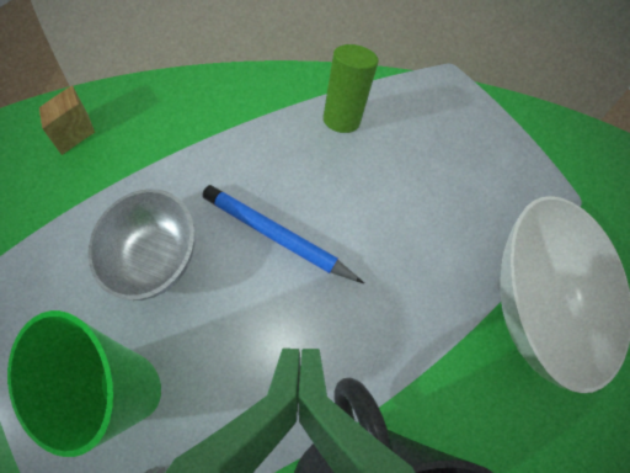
real distance the cylinder at x=348, y=86 to the point at x=566, y=420: 0.359 metres
line length the bowl at x=142, y=245 to the block at x=65, y=120: 0.168 metres
real distance the point at x=174, y=255 to the marker at x=278, y=233: 0.081 metres
the block at x=65, y=120 camera range: 0.231 metres
